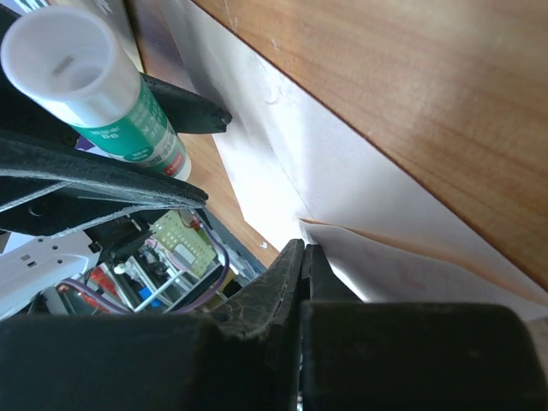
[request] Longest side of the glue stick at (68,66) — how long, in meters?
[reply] 0.053 meters
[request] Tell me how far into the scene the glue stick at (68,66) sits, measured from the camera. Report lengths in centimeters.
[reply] 7.0 centimeters
